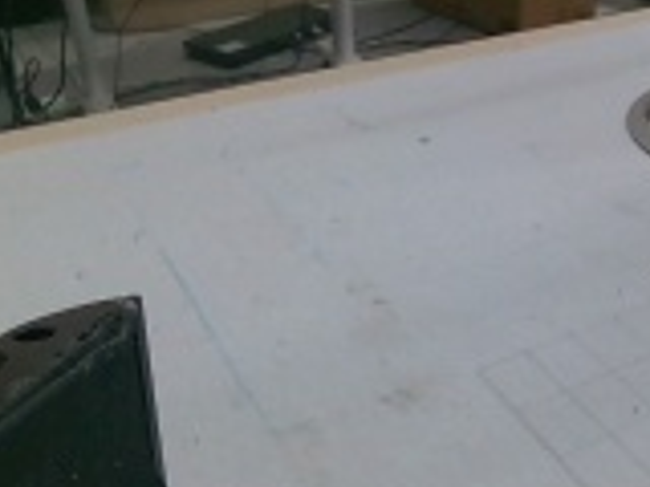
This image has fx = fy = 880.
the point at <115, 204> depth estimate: 41.7 cm
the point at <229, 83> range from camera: 226.4 cm
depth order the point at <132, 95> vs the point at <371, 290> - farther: The point at <132, 95>
